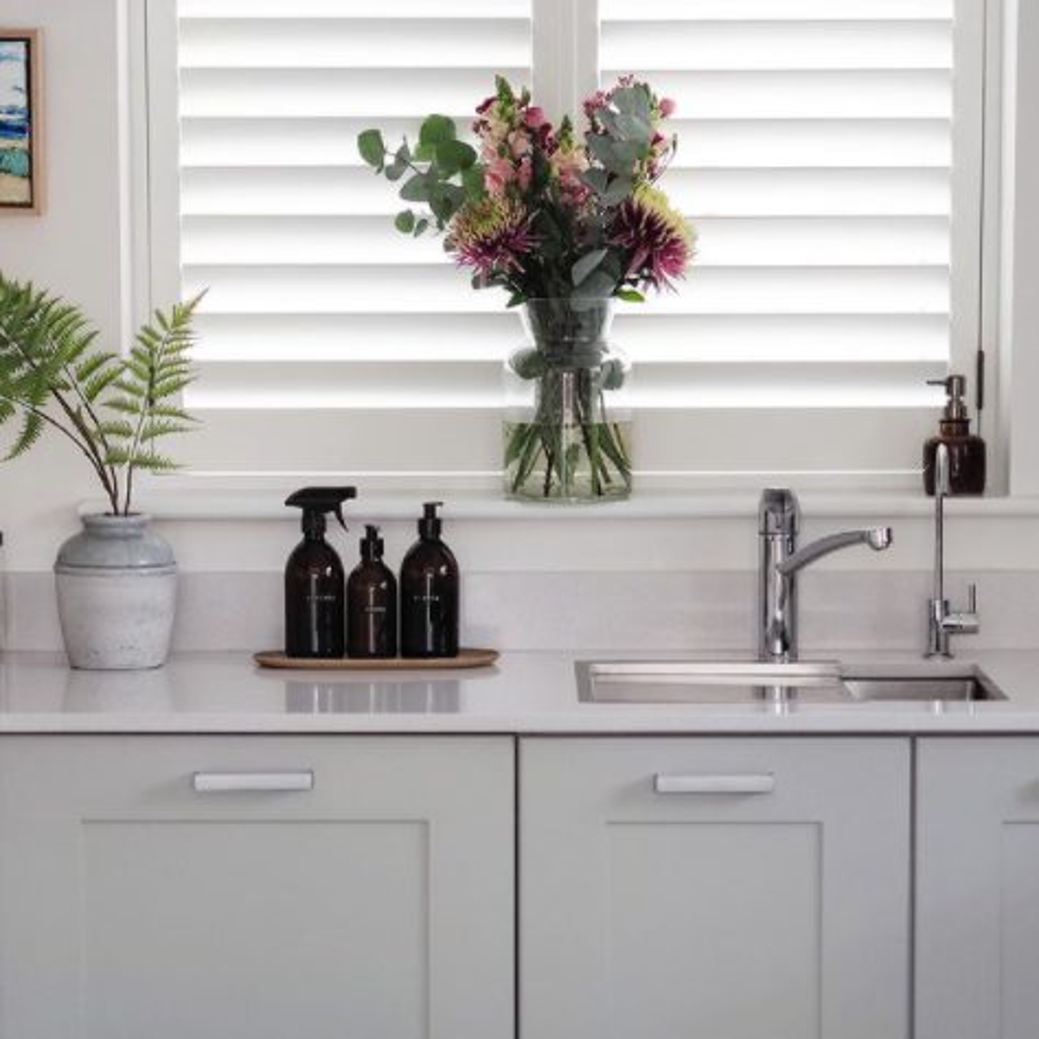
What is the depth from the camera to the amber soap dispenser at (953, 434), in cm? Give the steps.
Opposite edges: (956, 373), (955, 496)
Actual span across the view ≈ 18.5 cm
Apparent span = √((956 - 955)² + (496 - 373)²) = 123 px
Focal length ≈ 2180 px
Distance = focal length × actual span / apparent span = 2180 × 18.5 / 123 = 327.9 cm
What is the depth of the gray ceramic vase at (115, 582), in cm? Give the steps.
Opposite edges: (115, 514), (115, 670)
Actual span across the view ≈ 21.9 cm
Apparent span = 670 - 514 = 156 px
Distance = focal length × actual span / apparent span = 2180 × 21.9 / 156 = 306.0 cm
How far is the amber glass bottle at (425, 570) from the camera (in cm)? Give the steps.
Opposite edges: (429, 502), (429, 658)
Actual span across the view ≈ 22.3 cm
Apparent span = 658 - 502 = 156 px
Distance = focal length × actual span / apparent span = 2180 × 22.3 / 156 = 311.6 cm
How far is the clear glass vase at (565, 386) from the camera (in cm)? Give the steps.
Opposite edges: (560, 300), (569, 501)
Actual span across the view ≈ 29.8 cm
Apparent span = √((569 - 560)² + (501 - 300)²) = 201 px
Distance = focal length × actual span / apparent span = 2180 × 29.8 / 201 = 323.2 cm
